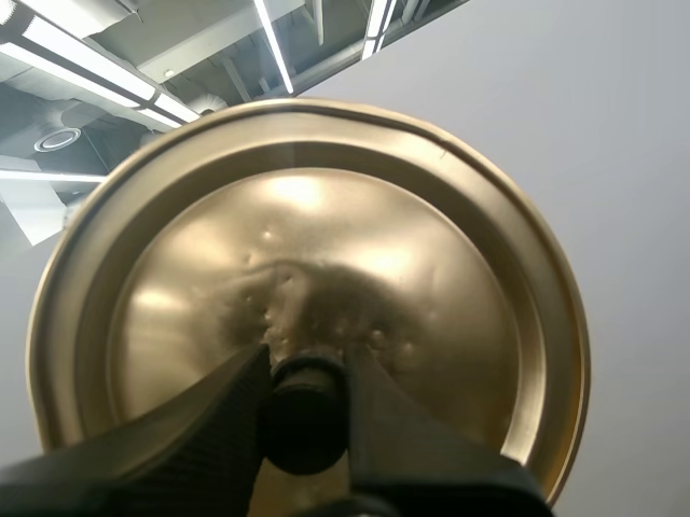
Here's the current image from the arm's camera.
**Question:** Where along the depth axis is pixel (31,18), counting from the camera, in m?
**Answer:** 1.573 meters

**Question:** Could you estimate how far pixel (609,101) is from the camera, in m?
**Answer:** 0.362 meters

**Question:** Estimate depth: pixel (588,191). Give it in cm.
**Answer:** 37.3 centimeters

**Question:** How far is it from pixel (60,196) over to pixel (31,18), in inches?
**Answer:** 52.1 inches

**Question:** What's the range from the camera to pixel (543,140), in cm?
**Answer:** 36.4 centimeters

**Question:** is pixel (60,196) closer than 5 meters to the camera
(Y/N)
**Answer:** Y

